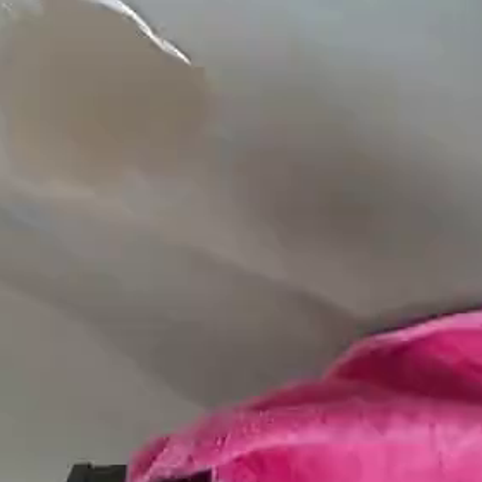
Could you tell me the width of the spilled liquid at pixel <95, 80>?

0.088 m

